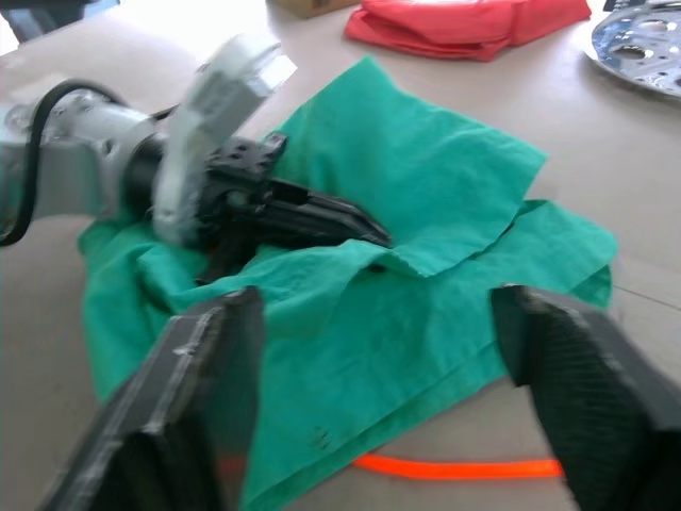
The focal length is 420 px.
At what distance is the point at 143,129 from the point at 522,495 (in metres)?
0.23

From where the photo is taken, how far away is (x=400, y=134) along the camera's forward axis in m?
0.24

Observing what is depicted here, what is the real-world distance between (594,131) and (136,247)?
297 mm

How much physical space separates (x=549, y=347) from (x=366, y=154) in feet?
0.58

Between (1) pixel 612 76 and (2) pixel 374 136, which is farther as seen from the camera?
(1) pixel 612 76

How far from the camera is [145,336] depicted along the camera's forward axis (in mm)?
174

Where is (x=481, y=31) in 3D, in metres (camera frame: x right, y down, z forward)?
(0.122, -0.192, 0.353)

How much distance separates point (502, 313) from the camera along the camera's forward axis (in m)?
0.10

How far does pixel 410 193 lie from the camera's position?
0.736ft

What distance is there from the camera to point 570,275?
192 mm

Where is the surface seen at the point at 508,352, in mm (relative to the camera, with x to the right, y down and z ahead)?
(38, 23, 94)

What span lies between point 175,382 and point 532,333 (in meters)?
0.07

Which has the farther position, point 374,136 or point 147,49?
point 147,49

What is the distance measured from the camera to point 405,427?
165 mm

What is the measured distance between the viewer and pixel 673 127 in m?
0.28

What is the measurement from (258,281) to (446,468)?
0.10m

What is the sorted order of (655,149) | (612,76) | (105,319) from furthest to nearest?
1. (612,76)
2. (655,149)
3. (105,319)

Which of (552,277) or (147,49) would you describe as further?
(147,49)

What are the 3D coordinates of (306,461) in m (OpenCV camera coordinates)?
(-0.013, 0.079, 0.156)

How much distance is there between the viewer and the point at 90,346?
0.16 metres

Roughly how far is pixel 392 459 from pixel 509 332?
9.4 centimetres

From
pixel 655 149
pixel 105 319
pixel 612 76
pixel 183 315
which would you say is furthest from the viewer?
pixel 612 76

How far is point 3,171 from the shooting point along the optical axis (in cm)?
19.1
